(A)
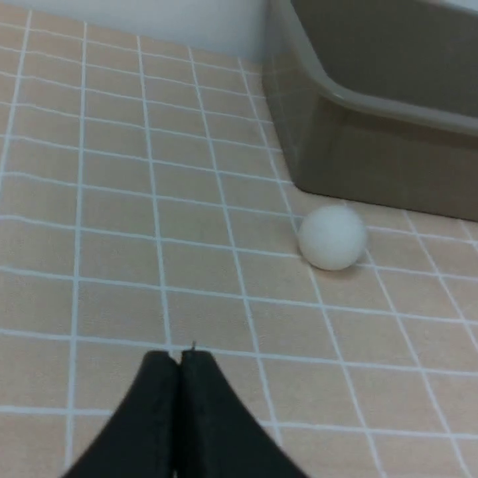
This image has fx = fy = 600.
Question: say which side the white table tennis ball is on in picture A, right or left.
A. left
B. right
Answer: B. right

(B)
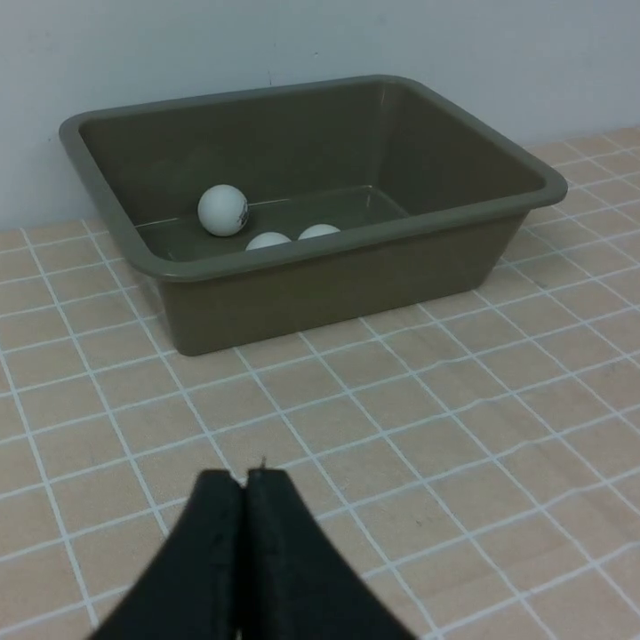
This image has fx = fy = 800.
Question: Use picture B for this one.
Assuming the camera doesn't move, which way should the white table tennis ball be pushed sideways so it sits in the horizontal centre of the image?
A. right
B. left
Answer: A. right

